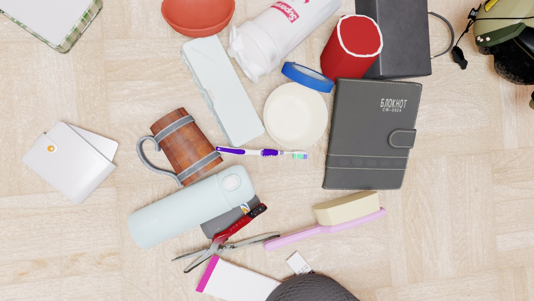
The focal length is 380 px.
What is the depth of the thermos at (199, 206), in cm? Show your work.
Edges: (131, 234), (250, 179)
True size parallel to the image plane ≈ 21.6 cm
Size in the image = √((250 - 131)² + (234 - 179)²) = 131 px
Distance from the camera = focal length · true size / size in the image = 380 · 21.6 / 131 = 62.7 cm
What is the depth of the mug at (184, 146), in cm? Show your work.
Edges: (155, 122), (197, 178)
True size parallel to the image plane ≈ 11.8 cm
Size in the image = √((197 - 155)² + (178 - 122)²) = 70 px
Distance from the camera = focal length · true size / size in the image = 380 · 11.8 / 70 = 64.1 cm
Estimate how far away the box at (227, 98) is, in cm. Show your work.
Edges: (195, 38), (248, 142)
True size parallel to the image plane ≈ 20.3 cm
Size in the image = √((248 - 195)² + (142 - 38)²) = 117 px
Distance from the camera = focal length · true size / size in the image = 380 · 20.3 / 117 = 65.9 cm
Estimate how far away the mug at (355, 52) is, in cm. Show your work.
Edges: (352, 14), (352, 78)
True size parallel to the image plane ≈ 11.3 cm
Size in the image = 78 - 14 = 64 px
Distance from the camera = focal length · true size / size in the image = 380 · 11.3 / 64 = 67.1 cm
